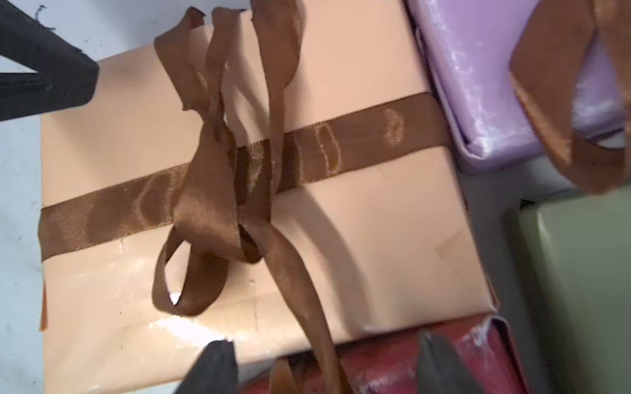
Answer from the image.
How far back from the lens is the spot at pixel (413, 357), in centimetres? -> 14.4 cm
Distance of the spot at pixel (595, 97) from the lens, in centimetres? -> 13.3 cm
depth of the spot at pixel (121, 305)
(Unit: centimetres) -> 17.9 cm
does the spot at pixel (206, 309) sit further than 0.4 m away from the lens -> no
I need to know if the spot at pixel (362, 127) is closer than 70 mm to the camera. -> no
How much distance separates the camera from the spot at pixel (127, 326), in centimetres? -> 17.8 cm
